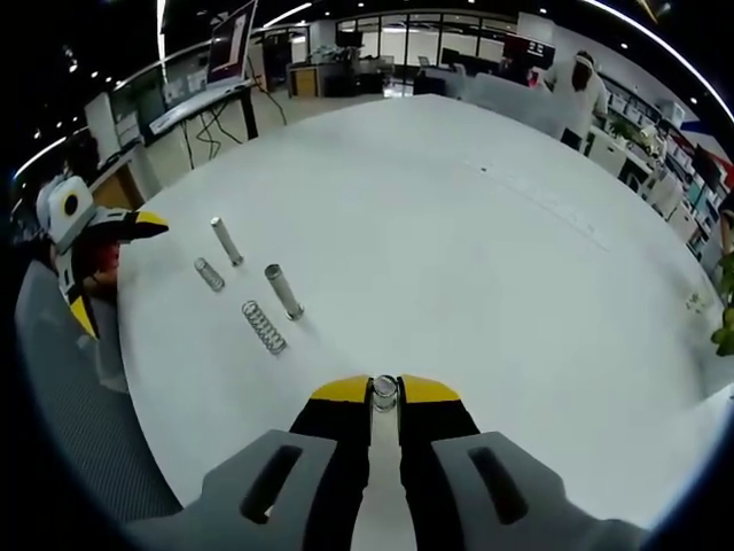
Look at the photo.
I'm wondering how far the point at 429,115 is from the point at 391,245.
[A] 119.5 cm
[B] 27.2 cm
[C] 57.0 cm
C
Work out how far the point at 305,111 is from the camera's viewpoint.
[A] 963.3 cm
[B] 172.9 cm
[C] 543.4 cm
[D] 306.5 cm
D
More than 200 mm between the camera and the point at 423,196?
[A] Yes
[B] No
A
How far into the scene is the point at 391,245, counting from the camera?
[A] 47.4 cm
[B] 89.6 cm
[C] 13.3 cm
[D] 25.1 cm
D
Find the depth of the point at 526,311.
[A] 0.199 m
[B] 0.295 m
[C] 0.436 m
A
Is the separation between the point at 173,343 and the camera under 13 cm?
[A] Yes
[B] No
B
